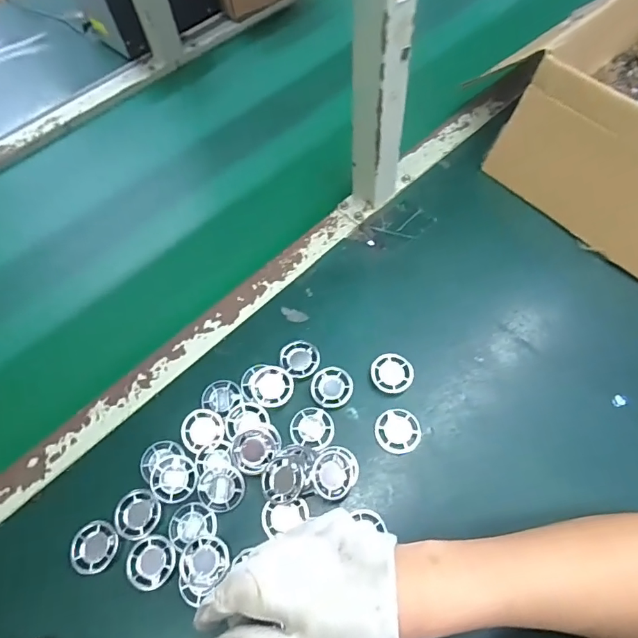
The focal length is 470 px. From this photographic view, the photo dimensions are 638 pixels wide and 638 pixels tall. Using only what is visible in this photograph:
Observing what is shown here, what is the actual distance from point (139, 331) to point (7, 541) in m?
0.225

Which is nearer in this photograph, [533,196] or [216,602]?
[216,602]

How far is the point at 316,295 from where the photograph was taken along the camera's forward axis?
0.503 metres

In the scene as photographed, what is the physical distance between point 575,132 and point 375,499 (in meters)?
0.423

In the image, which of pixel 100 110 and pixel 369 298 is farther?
pixel 100 110

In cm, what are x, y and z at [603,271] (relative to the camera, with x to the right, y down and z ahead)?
(30.1, -5.0, 49.2)

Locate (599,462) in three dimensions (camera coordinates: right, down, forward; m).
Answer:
(0.251, 0.128, 0.416)

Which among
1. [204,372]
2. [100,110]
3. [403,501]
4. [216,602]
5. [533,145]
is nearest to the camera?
[216,602]

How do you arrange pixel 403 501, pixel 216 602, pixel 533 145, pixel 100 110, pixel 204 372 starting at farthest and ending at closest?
1. pixel 100 110
2. pixel 533 145
3. pixel 204 372
4. pixel 403 501
5. pixel 216 602

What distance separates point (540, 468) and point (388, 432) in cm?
13.9

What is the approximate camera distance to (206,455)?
16.33 inches

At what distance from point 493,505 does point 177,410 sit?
11.73 inches

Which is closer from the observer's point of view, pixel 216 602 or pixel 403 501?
pixel 216 602

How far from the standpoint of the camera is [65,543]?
39.9cm

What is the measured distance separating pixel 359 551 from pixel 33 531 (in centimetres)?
29.6

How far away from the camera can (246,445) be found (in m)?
0.413

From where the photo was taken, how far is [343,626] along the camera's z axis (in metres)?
0.272

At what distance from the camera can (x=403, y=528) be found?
1.299 ft

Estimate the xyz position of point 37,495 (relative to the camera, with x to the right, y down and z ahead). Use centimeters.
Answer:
(-25.6, 16.0, 42.3)

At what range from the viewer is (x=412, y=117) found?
0.964 metres

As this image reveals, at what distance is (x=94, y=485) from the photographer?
1.368ft

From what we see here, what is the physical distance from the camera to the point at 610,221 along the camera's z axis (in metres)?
0.495

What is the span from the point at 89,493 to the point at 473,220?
485mm
